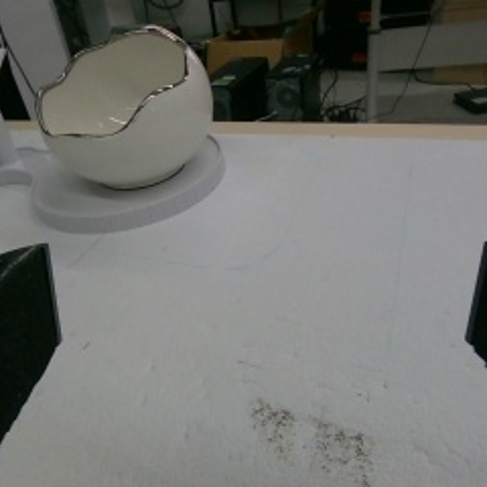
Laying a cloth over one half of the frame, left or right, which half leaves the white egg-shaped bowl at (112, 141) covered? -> left
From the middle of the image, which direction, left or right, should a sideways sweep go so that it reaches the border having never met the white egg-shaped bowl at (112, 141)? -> right
